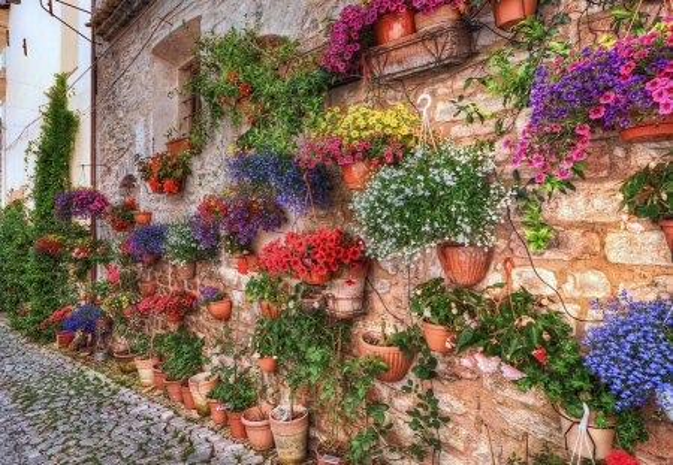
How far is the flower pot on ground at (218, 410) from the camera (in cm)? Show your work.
Opposite edges: (216, 399), (220, 425)
Real span ≈ 24.2 cm
Span in pixels = √((220 - 216)² + (425 - 399)²) = 26 px
Focal length ≈ 490 px
Depth = focal length · real span / span in pixels = 490 · 24.2 / 26 = 456.1 cm
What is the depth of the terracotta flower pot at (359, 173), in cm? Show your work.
Opposite edges: (341, 169), (373, 169)
Real span ≈ 20.0 cm
Span in pixels = 373 - 341 = 32 px
Depth = focal length · real span / span in pixels = 490 · 20.0 / 32 = 306.2 cm
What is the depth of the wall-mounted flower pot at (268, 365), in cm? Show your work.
Opposite edges: (257, 364), (277, 364)
Real span ≈ 16.3 cm
Span in pixels = 277 - 257 = 20 px
Depth = focal length · real span / span in pixels = 490 · 16.3 / 20 = 399.4 cm
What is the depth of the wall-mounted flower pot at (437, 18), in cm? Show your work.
Opposite edges: (414, 23), (460, 11)
Real span ≈ 26.0 cm
Span in pixels = √((460 - 414)² + (23 - 11)²) = 48 px
Depth = focal length · real span / span in pixels = 490 · 26.0 / 48 = 265.4 cm
